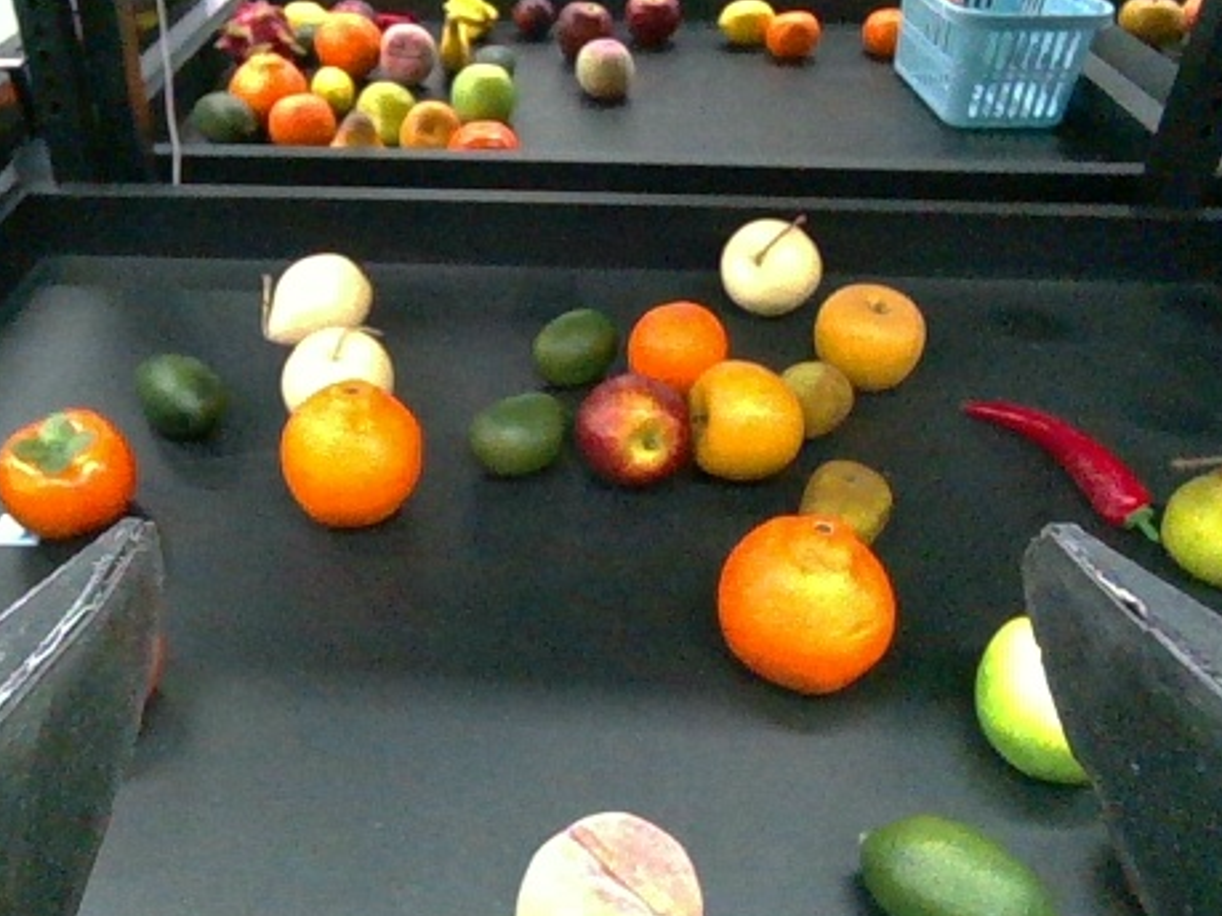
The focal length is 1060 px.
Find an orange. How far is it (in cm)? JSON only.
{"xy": [805, 603], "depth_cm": 58.0}
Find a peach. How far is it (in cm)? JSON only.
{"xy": [611, 885], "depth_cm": 45.6}
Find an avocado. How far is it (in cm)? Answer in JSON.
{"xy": [949, 885], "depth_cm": 46.3}
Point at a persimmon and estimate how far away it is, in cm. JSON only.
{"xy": [65, 475], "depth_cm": 69.2}
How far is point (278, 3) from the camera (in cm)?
181.9
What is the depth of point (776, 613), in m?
0.585
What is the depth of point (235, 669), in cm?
62.8
